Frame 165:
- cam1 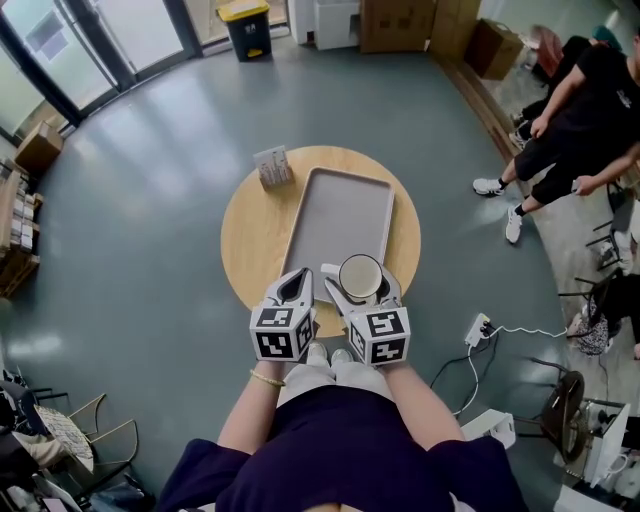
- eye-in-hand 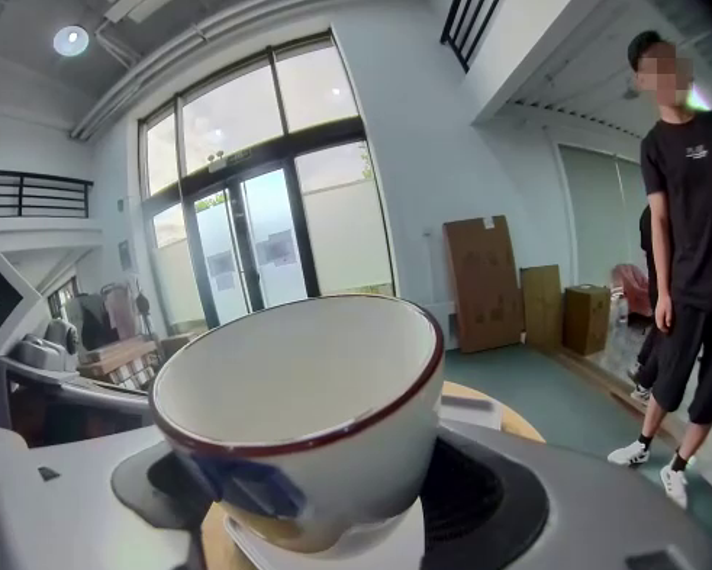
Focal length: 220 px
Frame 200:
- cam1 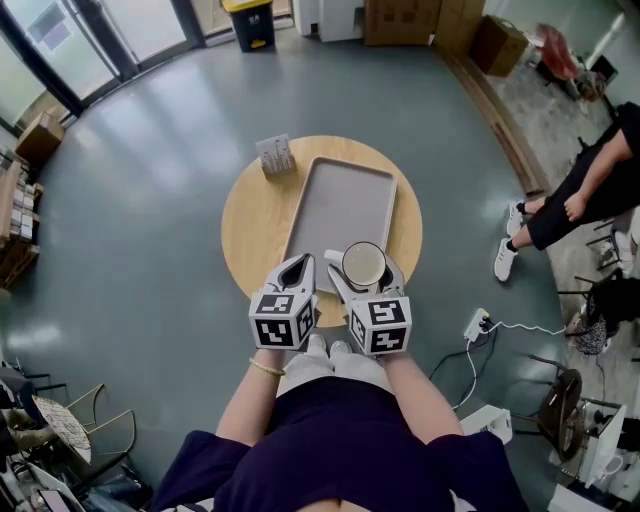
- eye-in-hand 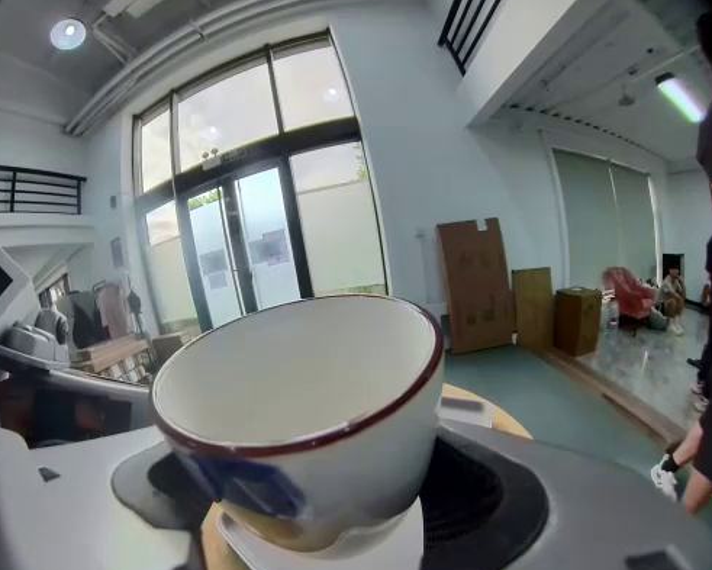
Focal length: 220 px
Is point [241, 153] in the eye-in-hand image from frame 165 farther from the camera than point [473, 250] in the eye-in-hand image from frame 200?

Yes.

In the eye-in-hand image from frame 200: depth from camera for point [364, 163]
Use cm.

250

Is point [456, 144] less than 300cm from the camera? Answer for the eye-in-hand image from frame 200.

Yes.

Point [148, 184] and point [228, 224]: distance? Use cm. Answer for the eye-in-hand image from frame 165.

188

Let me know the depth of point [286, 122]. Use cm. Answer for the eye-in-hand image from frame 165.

238

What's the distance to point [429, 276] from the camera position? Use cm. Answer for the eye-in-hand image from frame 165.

228

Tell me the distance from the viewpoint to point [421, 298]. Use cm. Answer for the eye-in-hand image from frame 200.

232

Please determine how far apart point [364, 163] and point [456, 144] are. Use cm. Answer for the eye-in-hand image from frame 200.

105

